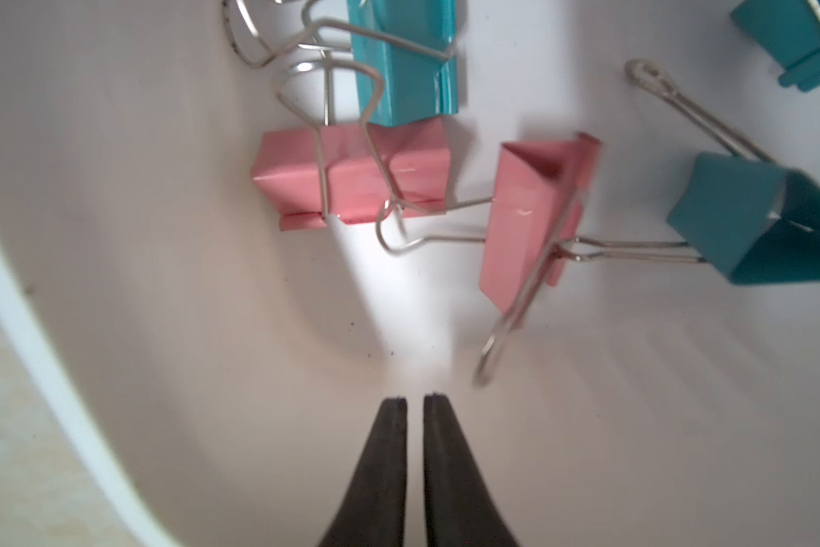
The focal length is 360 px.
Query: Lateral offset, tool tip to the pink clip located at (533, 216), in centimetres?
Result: 3.2 centimetres to the right
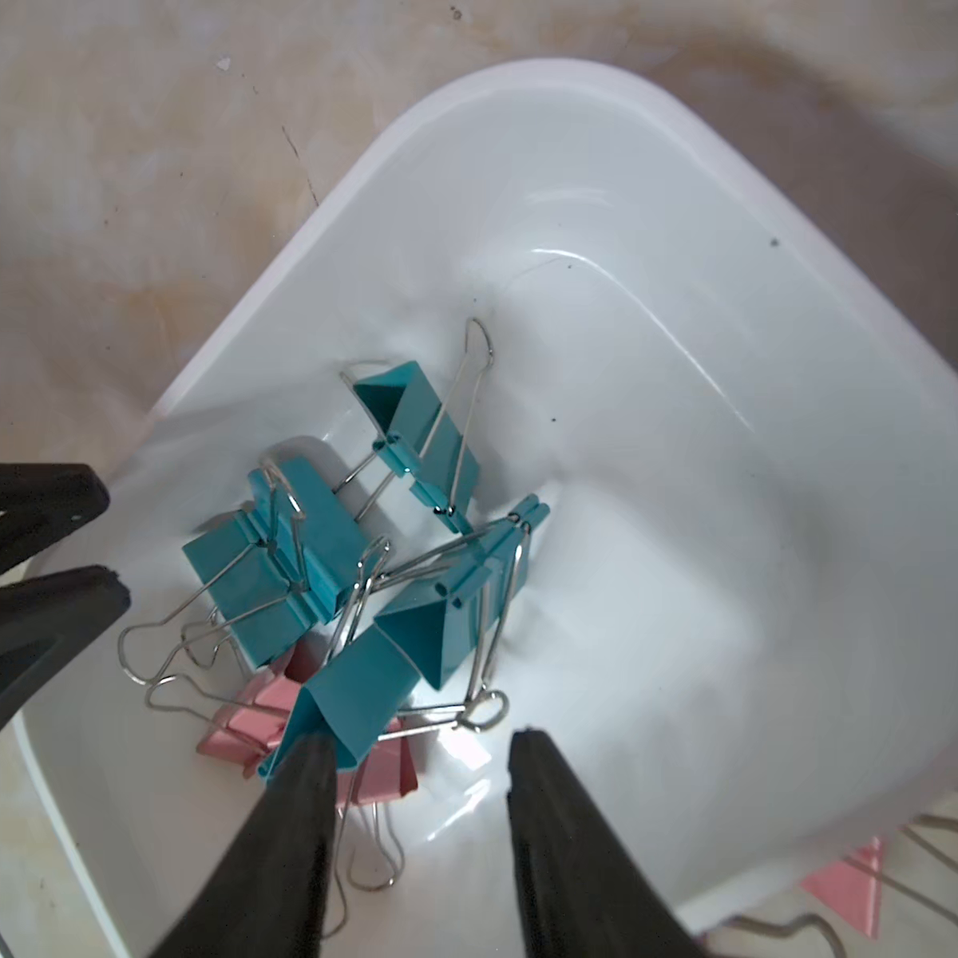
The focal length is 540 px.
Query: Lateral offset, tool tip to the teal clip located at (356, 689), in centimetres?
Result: 1.8 centimetres to the left
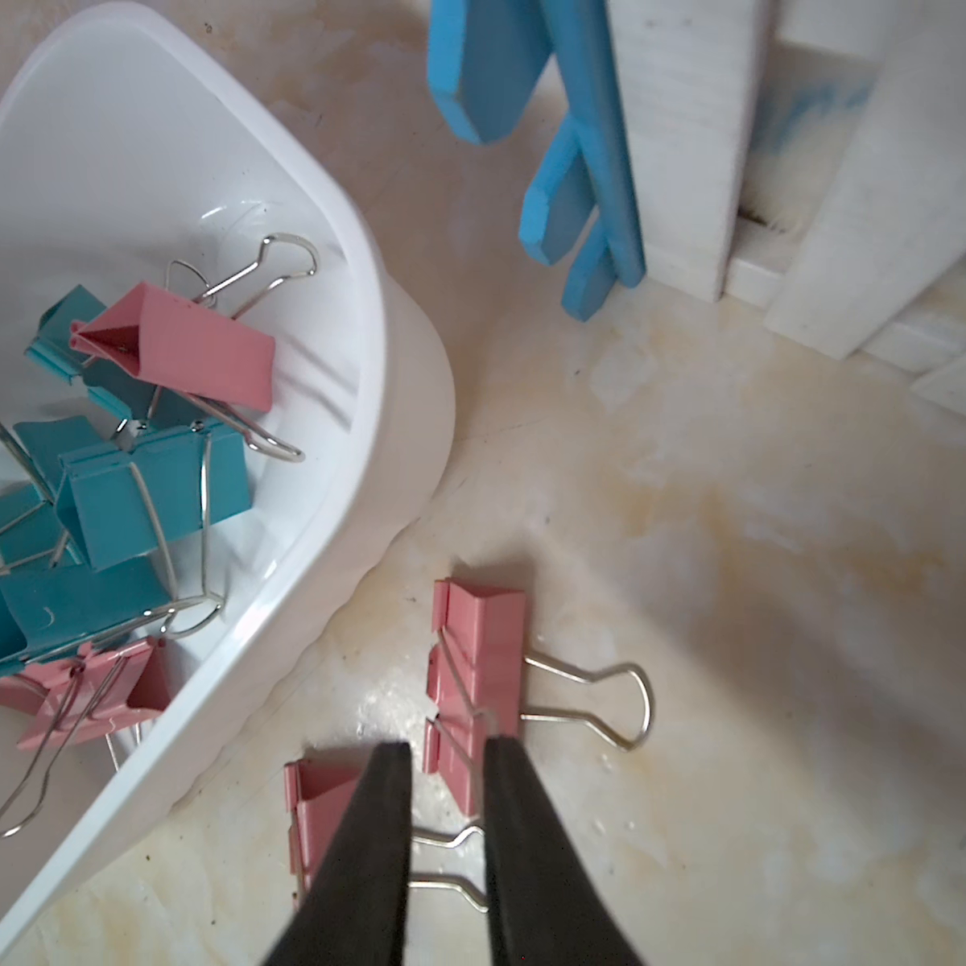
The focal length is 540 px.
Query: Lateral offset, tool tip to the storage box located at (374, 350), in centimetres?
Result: 1.3 centimetres to the left
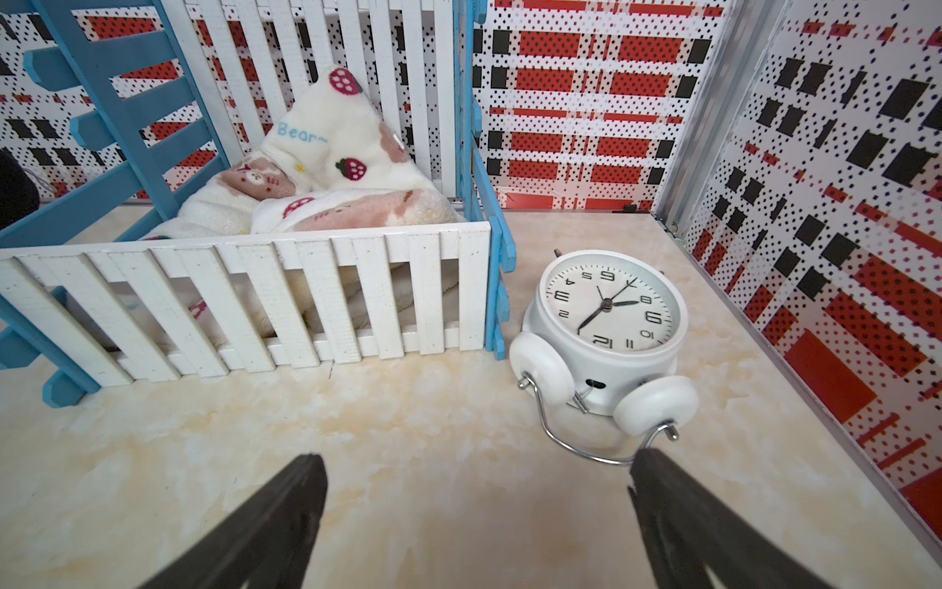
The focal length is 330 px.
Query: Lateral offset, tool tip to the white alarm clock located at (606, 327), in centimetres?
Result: 9.0 centimetres to the right
